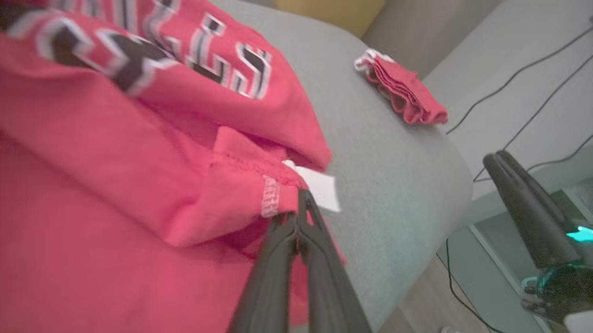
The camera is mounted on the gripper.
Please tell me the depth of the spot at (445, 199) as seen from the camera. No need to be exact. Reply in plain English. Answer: The distance from the camera to the spot at (445, 199) is 14 in.
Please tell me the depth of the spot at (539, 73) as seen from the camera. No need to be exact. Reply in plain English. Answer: The distance from the camera to the spot at (539, 73) is 23 in.
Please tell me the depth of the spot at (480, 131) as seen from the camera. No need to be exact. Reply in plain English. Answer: The distance from the camera to the spot at (480, 131) is 29 in.
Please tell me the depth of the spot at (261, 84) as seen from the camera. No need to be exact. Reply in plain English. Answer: The distance from the camera to the spot at (261, 84) is 6 in.
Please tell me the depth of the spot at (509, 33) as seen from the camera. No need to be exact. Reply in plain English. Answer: The distance from the camera to the spot at (509, 33) is 24 in.
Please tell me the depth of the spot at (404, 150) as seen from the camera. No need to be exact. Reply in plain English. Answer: The distance from the camera to the spot at (404, 150) is 14 in.
